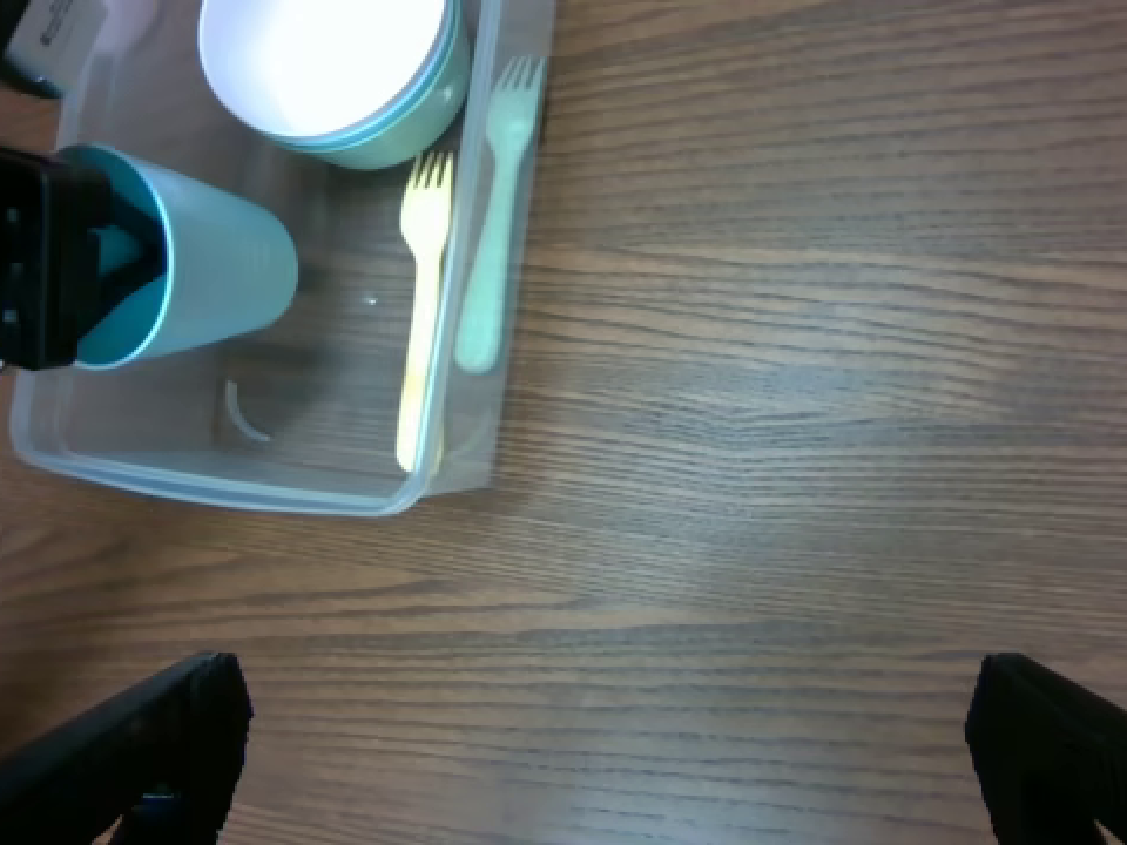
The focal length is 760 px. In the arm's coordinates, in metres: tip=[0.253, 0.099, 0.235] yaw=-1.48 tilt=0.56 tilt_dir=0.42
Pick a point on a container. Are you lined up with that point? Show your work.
Container: at (245, 423)
Spot straight below the gripper: (710, 553)
Offset right in the image ≈ -0.240 m
Offset up in the image ≈ 0.060 m
Image right, in the arm's axes = (cos(yaw), sin(yaw)) = (cos(-1.48), sin(-1.48)) = (0.091, -0.996)
Image up, in the arm's axes = (-sin(yaw), cos(yaw)) = (0.996, 0.091)
Move = offset right · image right + offset up · image up = -0.240 · (0.091, -0.996) + 0.060 · (0.996, 0.091) = (0.038, 0.244) m
New position = tip + move = (0.253, 0.099) + (0.038, 0.244) = (0.291, 0.343) m
Distance to move = √(0.038² + 0.244²) = 0.247 m
Lined up (within 0.02 m)? 0.247 ≥ 0.02, so no
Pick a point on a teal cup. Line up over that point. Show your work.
Teal cup: at (219, 294)
Spot straight below the gripper: (710, 553)
Offset right in the image ≈ -0.181 m
Offset up in the image ≈ 0.101 m
Image right, in the arm's axes = (cos(yaw), sin(yaw)) = (cos(-1.48), sin(-1.48)) = (0.091, -0.996)
Image up, in the arm's axes = (-sin(yaw), cos(yaw)) = (0.996, 0.091)
Move = offset right · image right + offset up · image up = -0.181 · (0.091, -0.996) + 0.101 · (0.996, 0.091) = (0.084, 0.189) m
New position = tip + move = (0.253, 0.099) + (0.084, 0.189) = (0.337, 0.288) m
Distance to move = √(0.084² + 0.189²) = 0.207 m
Lined up to begin with (within 0.02 m)? 0.207 ≥ 0.02, so no
